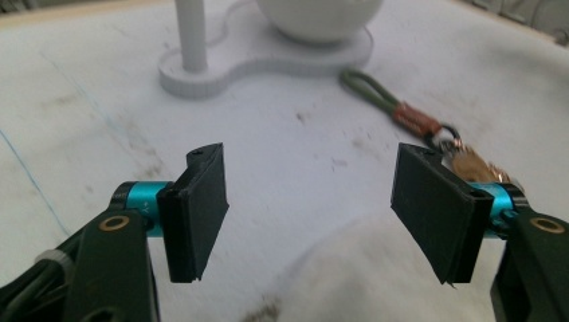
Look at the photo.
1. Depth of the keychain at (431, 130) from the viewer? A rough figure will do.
approx. 9 inches
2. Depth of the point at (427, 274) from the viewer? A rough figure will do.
approx. 6 inches
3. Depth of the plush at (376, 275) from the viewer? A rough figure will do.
approx. 6 inches
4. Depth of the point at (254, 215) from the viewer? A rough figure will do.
approx. 7 inches
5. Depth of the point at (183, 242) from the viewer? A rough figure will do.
approx. 3 inches
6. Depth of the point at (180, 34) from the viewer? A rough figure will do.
approx. 9 inches
